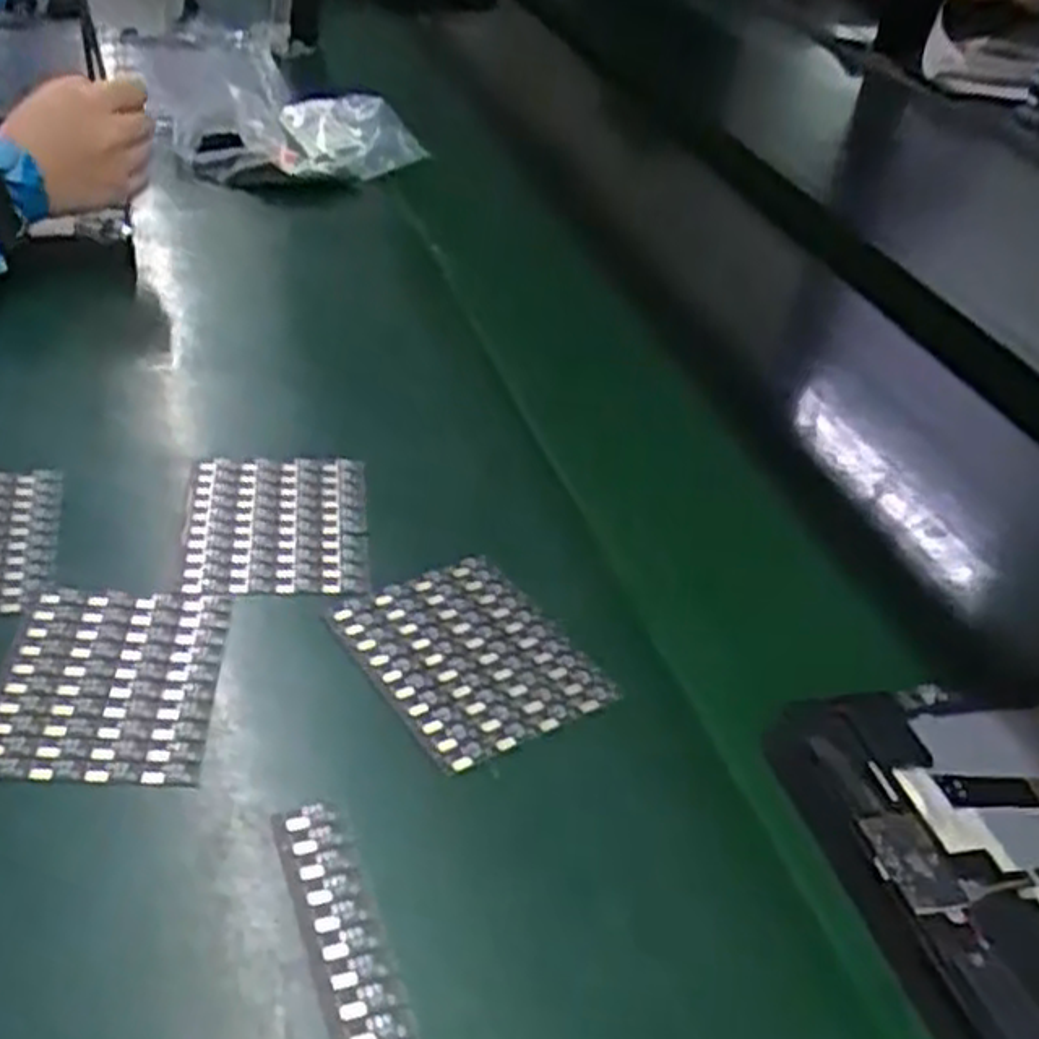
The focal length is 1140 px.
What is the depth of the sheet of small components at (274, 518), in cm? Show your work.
Edge pixels: (182, 530), (367, 529)
Actual size ≈ 8.8 cm
Size in pixels = √((367 − 182)² + (530 − 529)²) = 185 px
Distance = focal length × actual size / size in pixels = 1140 × 8.8 / 185 = 54.2 cm
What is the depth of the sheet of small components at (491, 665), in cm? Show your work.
Edge pixels: (328, 618), (619, 696)
Actual size ≈ 12.6 cm
Size in pixels = √((619 − 328)² + (696 − 618)²) = 301 px
Distance = focal length × actual size / size in pixels = 1140 × 12.6 / 301 = 47.7 cm
